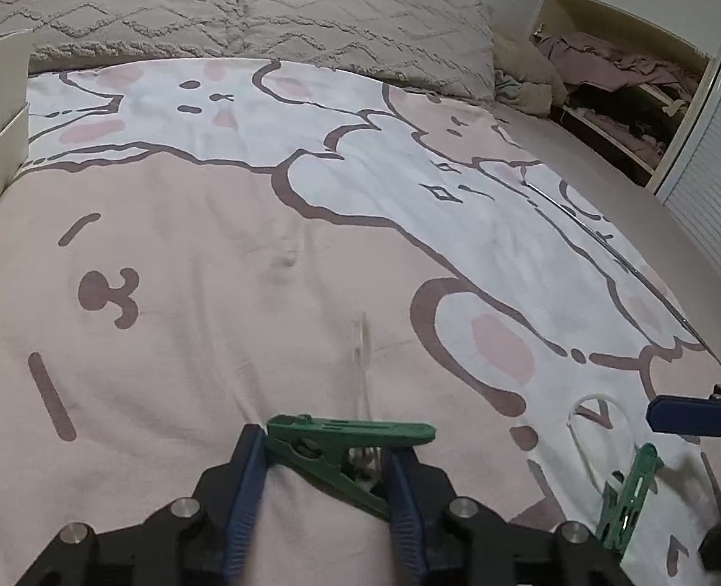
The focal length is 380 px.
distance from camera to point (252, 524)? -> 80 mm.
distance from camera to point (314, 341)? -> 148 mm.
distance from camera to point (424, 353)? -> 154 mm.
